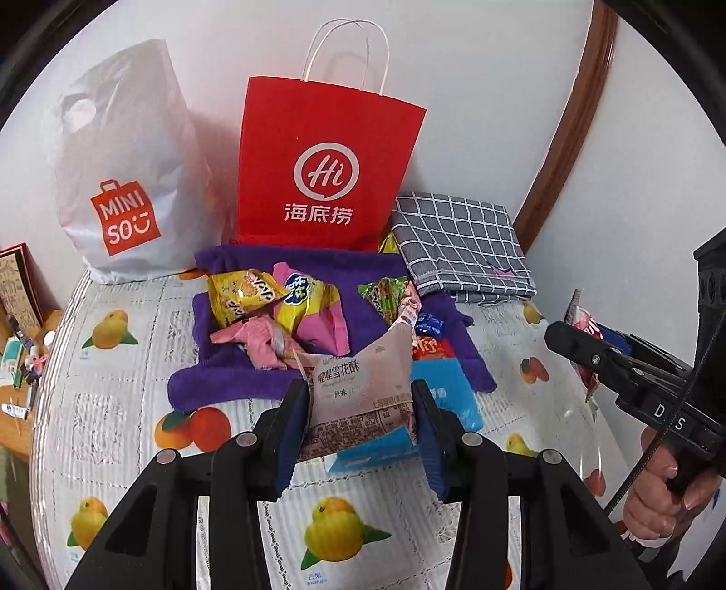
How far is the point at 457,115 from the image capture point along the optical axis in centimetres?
41.2

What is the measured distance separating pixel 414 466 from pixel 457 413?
0.074 metres

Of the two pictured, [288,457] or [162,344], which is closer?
[288,457]

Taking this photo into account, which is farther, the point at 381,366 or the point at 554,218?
the point at 554,218

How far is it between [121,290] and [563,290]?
3.039ft

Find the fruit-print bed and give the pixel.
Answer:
(113,409)

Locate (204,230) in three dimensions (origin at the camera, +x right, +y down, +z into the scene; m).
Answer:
(-0.208, -0.115, 0.326)

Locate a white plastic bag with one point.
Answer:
[122, 173]

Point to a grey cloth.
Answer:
(458,241)

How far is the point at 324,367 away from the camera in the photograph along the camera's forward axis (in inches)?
4.36

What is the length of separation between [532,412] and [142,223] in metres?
0.589

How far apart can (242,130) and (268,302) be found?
0.205m

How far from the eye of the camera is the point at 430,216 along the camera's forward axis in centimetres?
50.4

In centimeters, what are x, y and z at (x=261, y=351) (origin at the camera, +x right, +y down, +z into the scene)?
(-9.0, 3.4, 24.7)

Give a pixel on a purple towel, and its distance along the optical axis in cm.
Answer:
[363, 277], 42.9 cm

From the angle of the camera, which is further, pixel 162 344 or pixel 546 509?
pixel 162 344

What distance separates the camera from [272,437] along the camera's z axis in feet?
0.241

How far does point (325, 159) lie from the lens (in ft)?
1.010

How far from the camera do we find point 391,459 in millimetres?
238

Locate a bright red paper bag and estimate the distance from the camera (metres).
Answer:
(329,168), 0.319 metres

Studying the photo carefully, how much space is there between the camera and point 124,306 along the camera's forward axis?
28.0 cm

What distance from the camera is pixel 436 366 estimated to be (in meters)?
0.278
